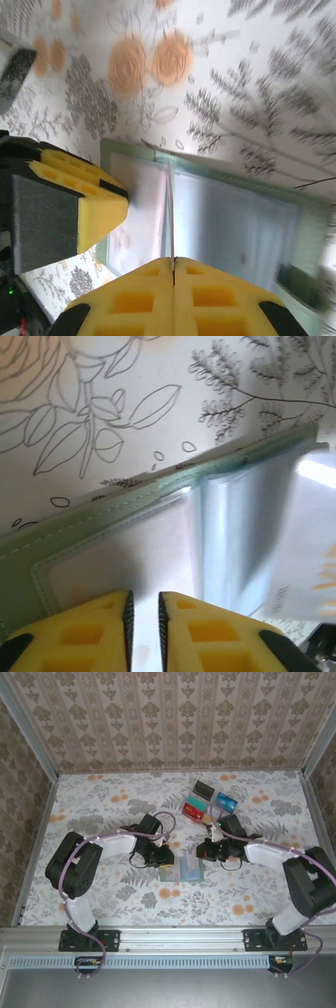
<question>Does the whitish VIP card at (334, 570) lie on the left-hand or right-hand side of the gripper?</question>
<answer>Right.</answer>
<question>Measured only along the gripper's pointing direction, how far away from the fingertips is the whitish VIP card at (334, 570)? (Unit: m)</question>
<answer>About 0.017 meters.</answer>
